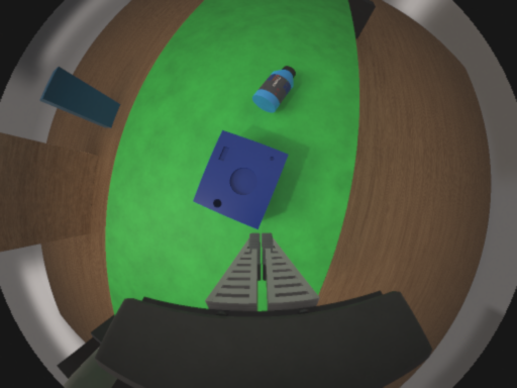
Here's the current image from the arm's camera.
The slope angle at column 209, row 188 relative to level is 0°.
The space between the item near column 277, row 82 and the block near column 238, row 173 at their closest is 8 cm.
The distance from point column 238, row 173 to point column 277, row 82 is 18 cm.
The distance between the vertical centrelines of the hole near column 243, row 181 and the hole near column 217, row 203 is 5 cm.
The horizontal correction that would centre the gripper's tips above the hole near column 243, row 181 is 6 cm.
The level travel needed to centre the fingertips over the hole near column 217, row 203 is 7 cm.
